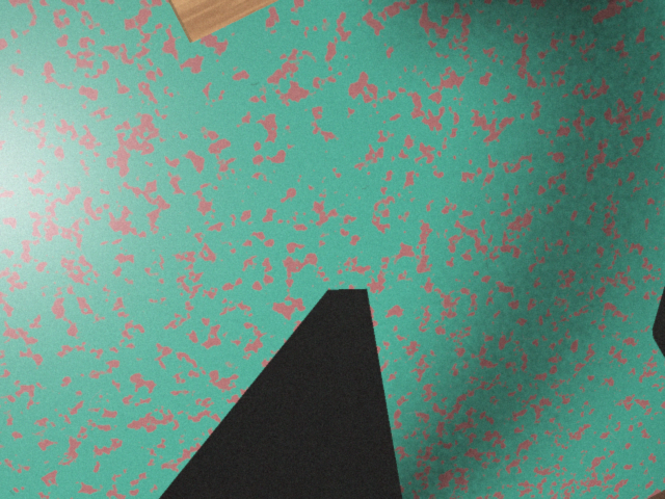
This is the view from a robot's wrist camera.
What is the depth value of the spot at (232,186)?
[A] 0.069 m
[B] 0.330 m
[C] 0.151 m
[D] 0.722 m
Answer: [B]
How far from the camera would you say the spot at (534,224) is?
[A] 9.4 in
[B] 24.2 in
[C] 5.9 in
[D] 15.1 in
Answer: [D]
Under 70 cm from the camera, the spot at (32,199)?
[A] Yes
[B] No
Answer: [A]
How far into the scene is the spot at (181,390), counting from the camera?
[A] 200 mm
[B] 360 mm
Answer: [B]
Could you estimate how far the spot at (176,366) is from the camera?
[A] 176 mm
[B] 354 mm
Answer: [B]
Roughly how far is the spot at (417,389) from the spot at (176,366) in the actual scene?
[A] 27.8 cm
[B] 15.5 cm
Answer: [B]
